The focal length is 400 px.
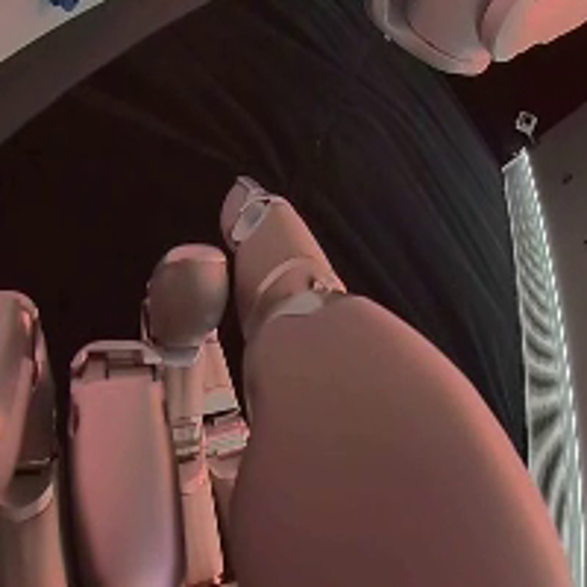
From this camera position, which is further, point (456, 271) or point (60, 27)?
point (456, 271)

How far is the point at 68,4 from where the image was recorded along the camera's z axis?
22.6 cm

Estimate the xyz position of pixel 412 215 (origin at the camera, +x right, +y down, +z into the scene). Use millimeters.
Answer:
(432, -232, 1408)

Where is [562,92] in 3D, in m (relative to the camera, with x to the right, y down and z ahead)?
(2.022, -1.269, 2.506)

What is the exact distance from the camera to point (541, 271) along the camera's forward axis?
78.03 inches

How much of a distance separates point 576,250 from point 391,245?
4.551ft

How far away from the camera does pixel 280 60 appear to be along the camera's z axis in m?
1.206

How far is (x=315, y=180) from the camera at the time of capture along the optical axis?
1078mm

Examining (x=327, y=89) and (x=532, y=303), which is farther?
(x=532, y=303)

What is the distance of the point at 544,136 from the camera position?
8.803 feet

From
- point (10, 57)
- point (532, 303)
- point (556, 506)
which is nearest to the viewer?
point (10, 57)

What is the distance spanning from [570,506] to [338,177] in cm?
125.1

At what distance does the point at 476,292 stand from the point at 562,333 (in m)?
0.537

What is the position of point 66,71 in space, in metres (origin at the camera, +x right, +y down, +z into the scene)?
(-0.226, -0.184, 0.341)

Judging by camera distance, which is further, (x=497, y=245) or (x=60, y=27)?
(x=497, y=245)

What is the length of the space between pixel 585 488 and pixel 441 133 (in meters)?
1.564

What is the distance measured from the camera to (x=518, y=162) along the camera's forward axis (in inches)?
108.22

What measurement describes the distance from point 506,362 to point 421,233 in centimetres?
63.2

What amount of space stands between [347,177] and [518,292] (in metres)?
1.384

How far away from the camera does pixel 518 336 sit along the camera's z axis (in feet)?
5.858

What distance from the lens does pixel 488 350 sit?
1474mm

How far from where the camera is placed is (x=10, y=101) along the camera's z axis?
0.919ft

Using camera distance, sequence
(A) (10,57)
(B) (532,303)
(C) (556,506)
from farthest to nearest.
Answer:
(B) (532,303)
(C) (556,506)
(A) (10,57)
